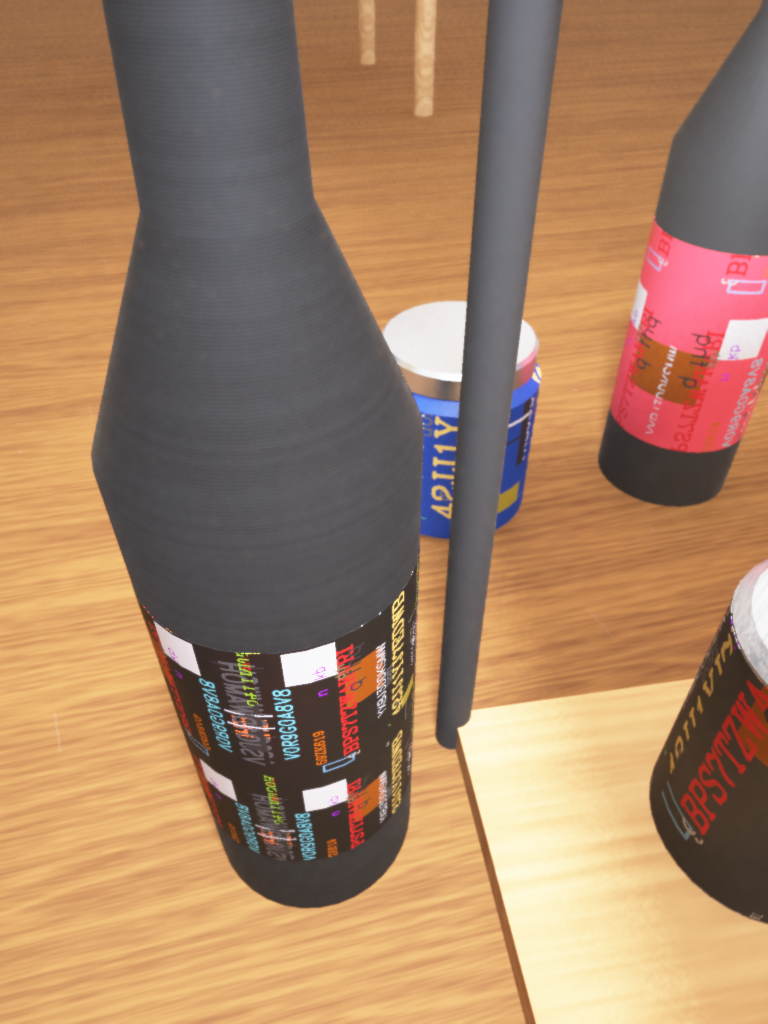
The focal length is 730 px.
Prompt: How far is it from the spot at x=118, y=415 over to the spot at x=194, y=160, in inches? Answer in JSON.
Response: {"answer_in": 2.0}

Prompt: How far is the spot at x=388, y=722 to the spot at x=589, y=846, in inches? Answer in JSON.
Response: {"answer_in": 4.3}

Prompt: which is nearer, the spot at x=388, y=722 or the spot at x=589, y=846
Answer in JSON.
Response: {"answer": "spot at x=388, y=722"}

Prompt: So how far away from us is the spot at x=666, y=686 in this picture, in inches? Answer in JSON.
Response: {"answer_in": 12.5}

Prompt: From the camera's point of view, is the spot at x=323, y=647 more than 3.7 inches away? Answer in JSON.
Response: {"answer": true}

Prompt: I need the actual distance from the spot at x=323, y=647 to the spot at x=717, y=942, not the on-screen one. Measure in inches. Answer in JSON.
Response: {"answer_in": 7.2}

Prompt: How far is the spot at x=118, y=415 from where the picture was taken, in inches? Answer in JSON.
Response: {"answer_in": 5.7}

